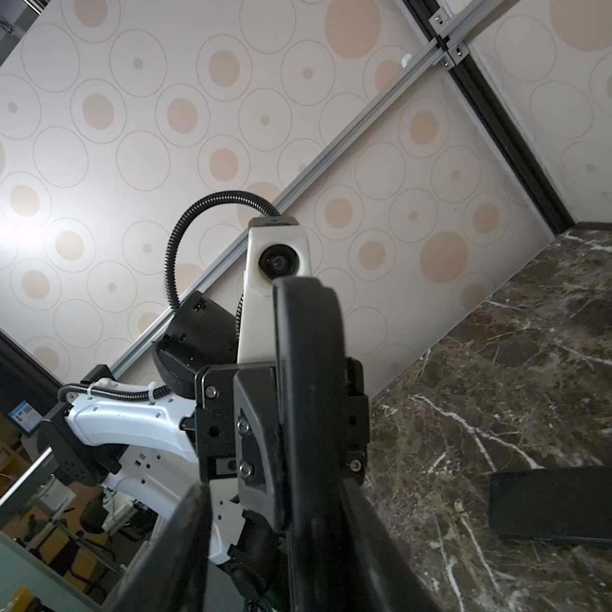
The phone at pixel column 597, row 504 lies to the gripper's right.
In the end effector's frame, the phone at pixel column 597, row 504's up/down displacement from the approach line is 232 mm down.
